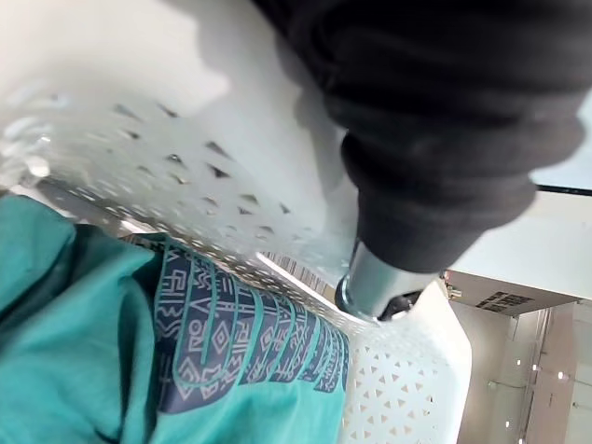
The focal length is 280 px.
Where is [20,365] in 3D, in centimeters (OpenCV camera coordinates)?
(-7.5, 3.9, 7.7)

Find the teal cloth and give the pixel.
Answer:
(73,353)

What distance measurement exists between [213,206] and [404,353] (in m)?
0.221

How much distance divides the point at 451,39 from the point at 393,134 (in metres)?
0.014

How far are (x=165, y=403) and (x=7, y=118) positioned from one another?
9.3cm

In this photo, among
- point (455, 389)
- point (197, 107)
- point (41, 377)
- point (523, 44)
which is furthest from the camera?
point (455, 389)

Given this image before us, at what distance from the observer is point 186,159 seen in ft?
0.248

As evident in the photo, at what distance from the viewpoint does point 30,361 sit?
0.078 meters

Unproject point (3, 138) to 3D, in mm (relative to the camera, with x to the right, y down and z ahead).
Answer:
(-81, -23, 80)

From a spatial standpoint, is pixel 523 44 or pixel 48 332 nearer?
pixel 523 44

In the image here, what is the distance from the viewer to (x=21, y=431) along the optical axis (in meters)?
0.078

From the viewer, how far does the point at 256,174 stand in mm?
72

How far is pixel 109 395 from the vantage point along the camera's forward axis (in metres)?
0.088

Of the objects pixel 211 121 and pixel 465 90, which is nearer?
pixel 465 90

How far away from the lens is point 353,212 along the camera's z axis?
7.6 centimetres

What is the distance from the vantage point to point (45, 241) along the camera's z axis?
0.096m

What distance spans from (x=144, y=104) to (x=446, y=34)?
0.188ft

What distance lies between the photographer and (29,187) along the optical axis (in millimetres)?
122
